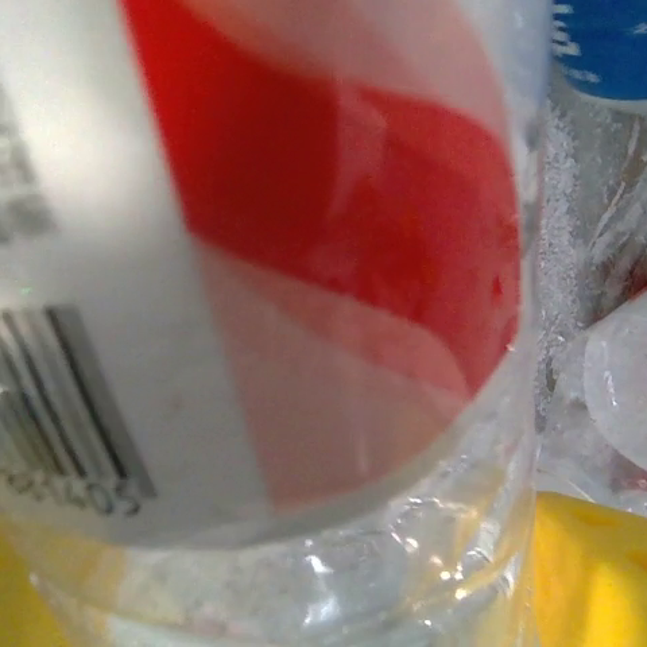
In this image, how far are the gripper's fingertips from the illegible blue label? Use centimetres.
9.9 cm.
